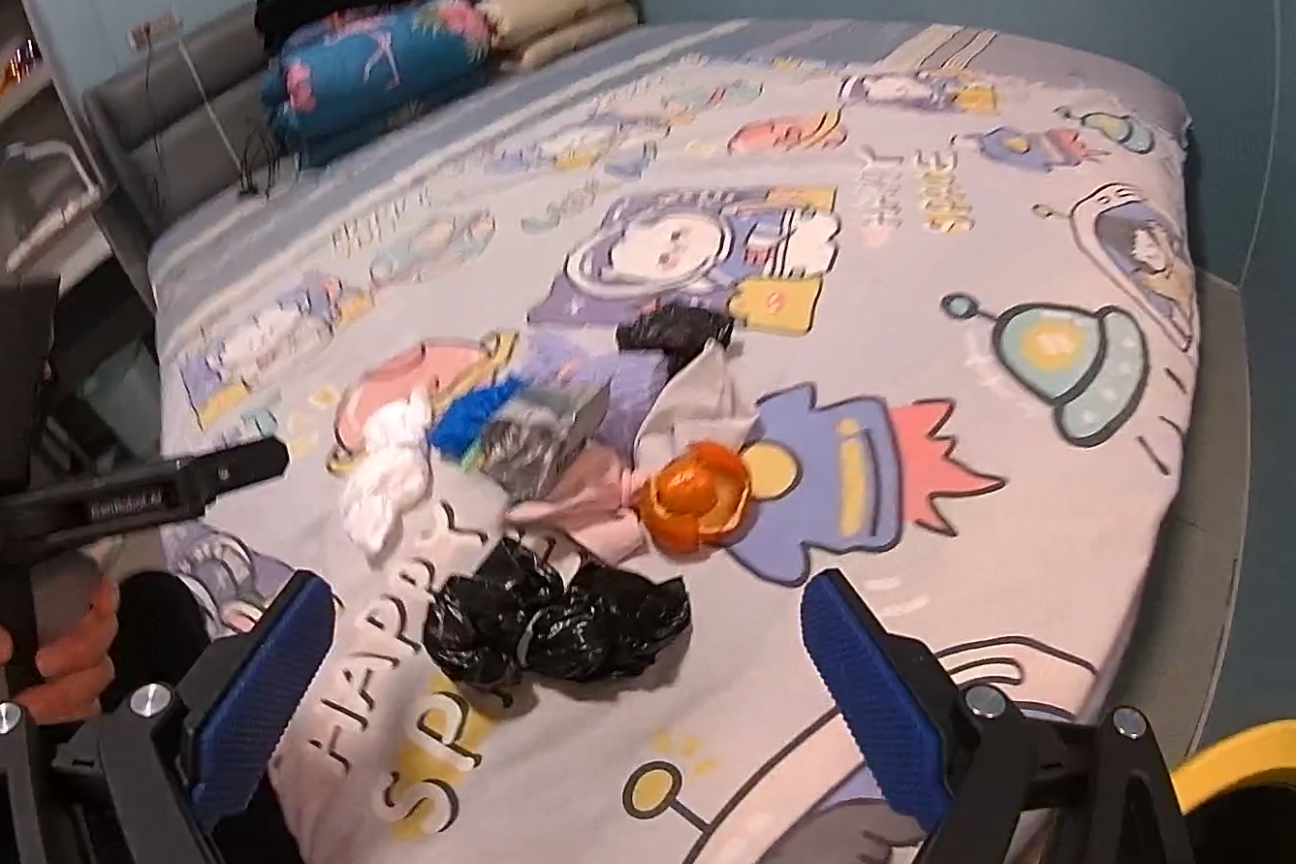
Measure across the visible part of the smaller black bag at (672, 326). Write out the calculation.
Real size: about 4.1 cm
Edge pixels: (661, 305), (691, 362)
Size in pixels = sqrt((691 - 661)^2 + (362 - 305)^2) = 64 px
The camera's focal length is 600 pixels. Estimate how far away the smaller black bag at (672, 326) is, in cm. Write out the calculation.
Depth = focal length * real size / size in pixels = 600 * 4.1 / 64 = 38.4 cm
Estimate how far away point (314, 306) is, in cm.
70.4
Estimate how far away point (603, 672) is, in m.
0.25
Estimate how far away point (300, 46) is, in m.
1.26
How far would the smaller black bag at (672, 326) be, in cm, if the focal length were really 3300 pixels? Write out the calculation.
Depth = focal length * real size / size in pixels = 3300 * 4.1 / 64 = 211.4 cm
